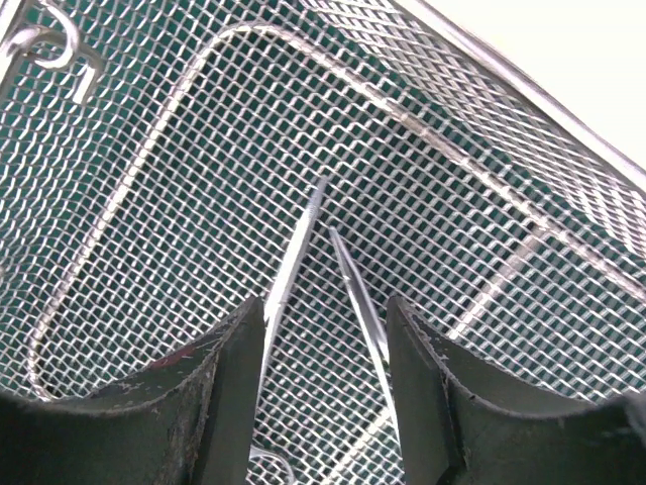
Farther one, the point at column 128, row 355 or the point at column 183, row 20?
the point at column 128, row 355
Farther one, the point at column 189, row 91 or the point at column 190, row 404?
the point at column 189, row 91
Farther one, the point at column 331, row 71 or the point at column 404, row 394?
the point at column 331, row 71
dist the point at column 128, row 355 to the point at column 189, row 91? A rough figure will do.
13 cm
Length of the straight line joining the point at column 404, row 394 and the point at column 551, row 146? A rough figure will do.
9 cm
